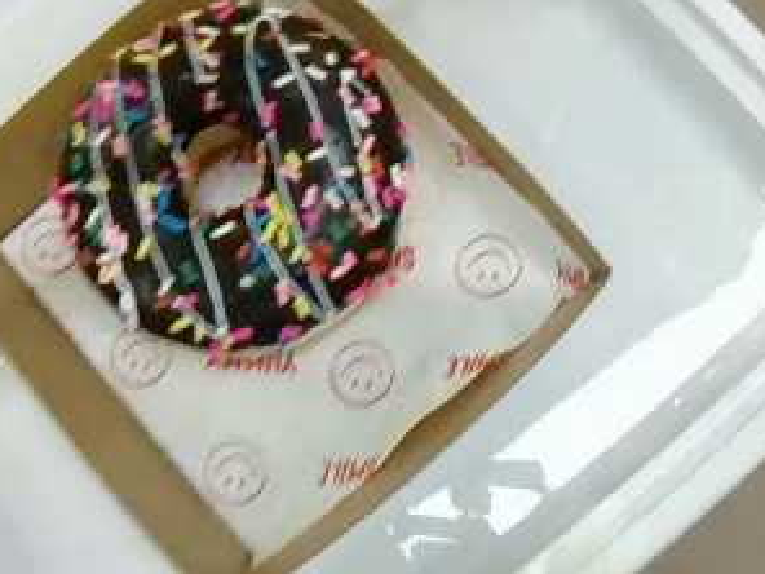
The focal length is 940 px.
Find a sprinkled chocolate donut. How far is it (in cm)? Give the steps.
Position in the image: (262, 270)
Edge pixels: (67, 136), (400, 213)
Apparent size = sqrt((400 - 67)**2 + (213 - 136)**2) = 342 px
Actual size ~ 8.9 cm
Distance from the camera = focal length * actual size / apparent size = 940 * 8.9 / 342 = 24.5 cm
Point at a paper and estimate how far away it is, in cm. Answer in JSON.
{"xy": [275, 433], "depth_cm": 25.8}
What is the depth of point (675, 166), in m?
0.249
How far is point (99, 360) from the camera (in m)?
0.267
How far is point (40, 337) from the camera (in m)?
0.254
